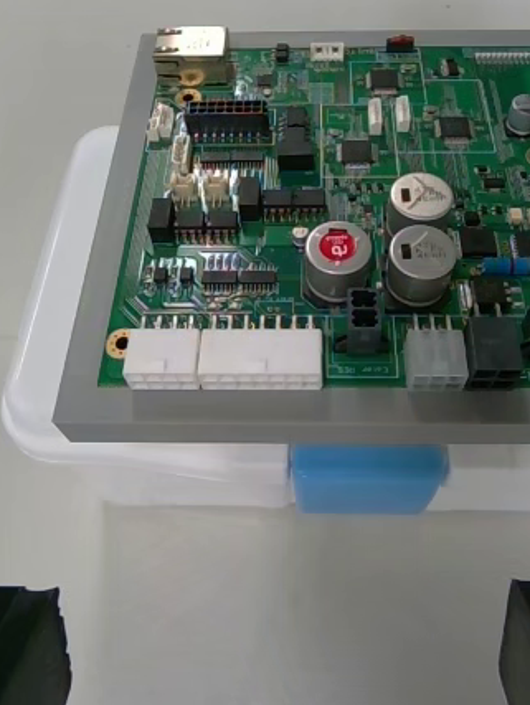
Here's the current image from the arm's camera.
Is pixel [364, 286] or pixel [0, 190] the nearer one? pixel [364, 286]
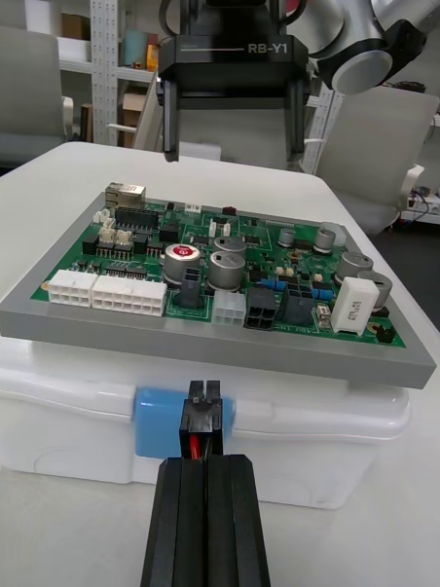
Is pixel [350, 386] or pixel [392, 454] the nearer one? pixel [350, 386]
